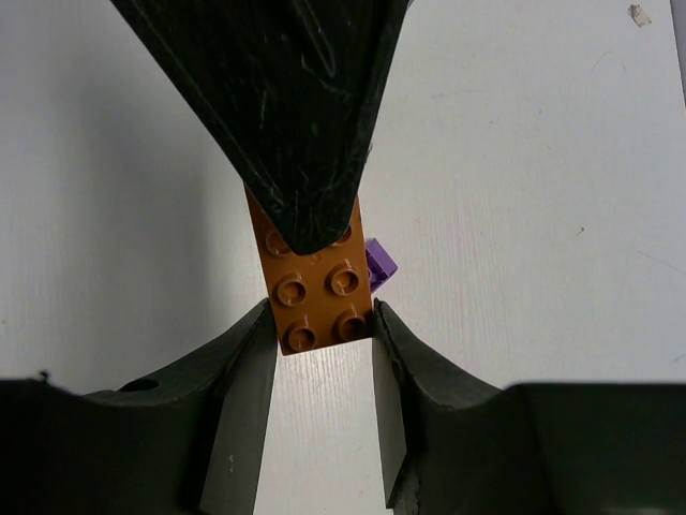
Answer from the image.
Q: I want to know how far point (610, 215) is from the camera. Use a full sentence.
A: The range from the camera to point (610, 215) is 0.427 m.
Q: What is the depth value of point (48, 18)? Use a full sentence.
A: The depth of point (48, 18) is 0.309 m.
Q: how about point (101, 82), is it farther than 0.7 m from the camera
A: No.
Q: For this photo, is point (581, 303) or point (41, 61) closer to the camera? Use a full sentence.
A: Of point (581, 303) and point (41, 61), the shallower in depth is point (41, 61).
Q: how about point (230, 103), is it farther than 0.034 m from the camera
A: Yes.
Q: How far back from the lens is point (87, 112)? Use a full sentence.
A: The picture puts point (87, 112) at a depth of 0.309 m.
